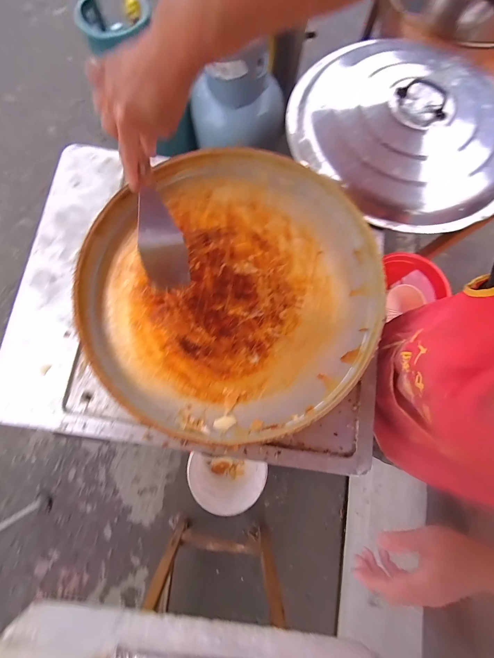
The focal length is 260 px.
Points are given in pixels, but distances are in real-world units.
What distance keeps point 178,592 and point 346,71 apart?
169.7cm

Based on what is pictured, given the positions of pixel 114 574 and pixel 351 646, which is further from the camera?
pixel 114 574

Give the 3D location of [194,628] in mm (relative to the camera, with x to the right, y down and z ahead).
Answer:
(-88, 500, 437)

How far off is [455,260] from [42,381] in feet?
5.187

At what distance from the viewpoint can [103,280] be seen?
1.635ft

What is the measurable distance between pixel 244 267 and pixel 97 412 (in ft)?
1.322

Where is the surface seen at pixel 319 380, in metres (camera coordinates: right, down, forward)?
(0.133, 0.094, 0.480)

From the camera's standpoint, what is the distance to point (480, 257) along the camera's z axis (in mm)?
1167

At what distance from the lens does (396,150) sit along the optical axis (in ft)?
1.871

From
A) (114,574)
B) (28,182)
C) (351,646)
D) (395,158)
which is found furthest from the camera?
(28,182)

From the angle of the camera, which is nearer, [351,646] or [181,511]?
[351,646]

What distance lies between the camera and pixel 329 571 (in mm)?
1015

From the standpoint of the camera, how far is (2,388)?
1.626ft

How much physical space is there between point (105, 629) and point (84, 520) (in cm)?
86.4

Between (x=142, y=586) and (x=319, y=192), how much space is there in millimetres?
1506

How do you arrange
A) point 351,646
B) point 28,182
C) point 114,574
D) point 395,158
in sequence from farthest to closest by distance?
point 28,182 → point 114,574 → point 395,158 → point 351,646

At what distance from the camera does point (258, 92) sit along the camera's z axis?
2.706ft

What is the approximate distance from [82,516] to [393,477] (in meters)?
1.320

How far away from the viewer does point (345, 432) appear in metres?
0.507

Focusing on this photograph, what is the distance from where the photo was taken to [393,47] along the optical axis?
65.1cm

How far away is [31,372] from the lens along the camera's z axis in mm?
502

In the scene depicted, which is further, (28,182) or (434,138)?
(28,182)

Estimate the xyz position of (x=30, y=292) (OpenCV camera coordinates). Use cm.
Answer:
(-44.3, -7.6, 53.5)
